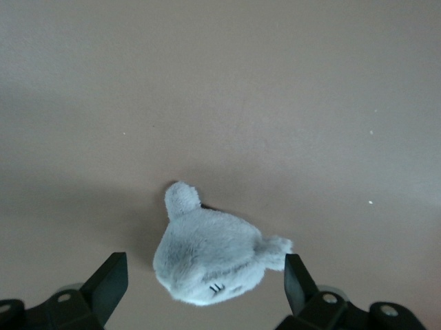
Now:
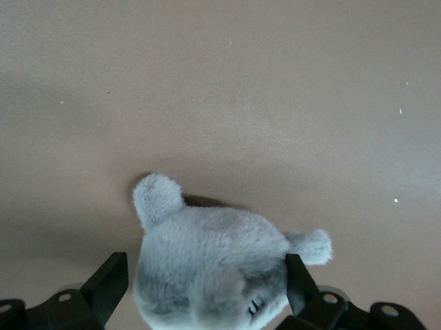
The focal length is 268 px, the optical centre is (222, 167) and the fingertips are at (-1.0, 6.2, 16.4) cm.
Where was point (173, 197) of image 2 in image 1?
[188, 201]
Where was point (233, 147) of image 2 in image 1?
[239, 161]
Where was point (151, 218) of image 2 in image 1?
[173, 213]
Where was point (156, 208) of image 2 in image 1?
[175, 208]
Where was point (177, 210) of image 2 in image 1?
[189, 211]
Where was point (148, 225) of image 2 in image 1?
[171, 217]
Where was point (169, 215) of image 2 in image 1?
[183, 214]
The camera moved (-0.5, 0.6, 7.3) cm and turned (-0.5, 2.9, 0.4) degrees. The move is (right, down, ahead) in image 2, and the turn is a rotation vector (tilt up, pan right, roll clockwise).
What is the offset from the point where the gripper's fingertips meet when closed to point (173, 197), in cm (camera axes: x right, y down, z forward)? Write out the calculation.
Same point in image 1: (188, 201)
Lens distortion: small
With the camera's turn undone = (188, 201) rotated by (0.5, -2.9, -0.4) degrees = (174, 199)
Disparity in y = 199 - 197 = 2 px, too small to triangulate
Depth ≈ 16.6 cm
Right of the camera = (x - centre x) · depth / focal length = (173 - 222) · 16.6 / 268 = -3.0 cm
Down from the camera = (y - centre y) · depth / focal length = (197 - 167) · 16.6 / 268 = 1.9 cm
Offset = (right, down, depth) - fingertips = (-3.0, 1.9, 16.6) - (-1.0, 6.2, 16.4) = (-2.0, -4.3, 0.2) cm
Would the fingertips close on that exact spot? no
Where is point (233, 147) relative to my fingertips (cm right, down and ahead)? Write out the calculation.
Same point in image 1: (239, 161)
Lens distortion: small
With the camera's turn undone = (239, 161) rotated by (0.5, -2.9, -0.4) degrees = (225, 159)
Disparity in y = 159 - 147 = 12 px
Pixels from centre = 159 - 167 = -8 px
Depth = (focal length · move down - pixels from centre · move ahead) / disparity = (268 · 0.6 - (-8) · 7.3) / 12 = (160.8 - (-58.4)) / 12 = 219.2 / 12 = 18.3 cm
Right of the camera = (x - centre x) · depth / focal length = (233 - 222) · 18.3 / 268 = 0.8 cm
Down from the camera = (y - centre y) · depth / focal length = (147 - 167) · 18.3 / 268 = -1.4 cm
Offset = (right, down, depth) - fingertips = (0.8, -1.4, 18.3) - (-1.0, 6.2, 16.4) = (1.8, -7.6, 1.9) cm
Would the fingertips close on that exact spot? no
